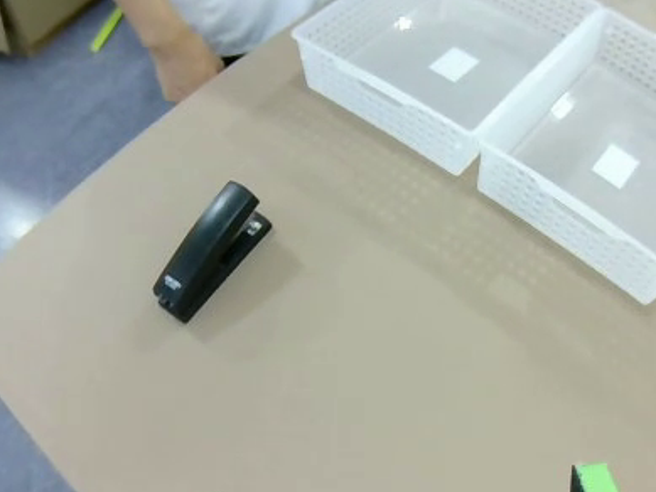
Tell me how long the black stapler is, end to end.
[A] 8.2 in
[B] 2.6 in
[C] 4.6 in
[C] 4.6 in
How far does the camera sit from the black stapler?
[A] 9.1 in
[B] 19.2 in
[B] 19.2 in
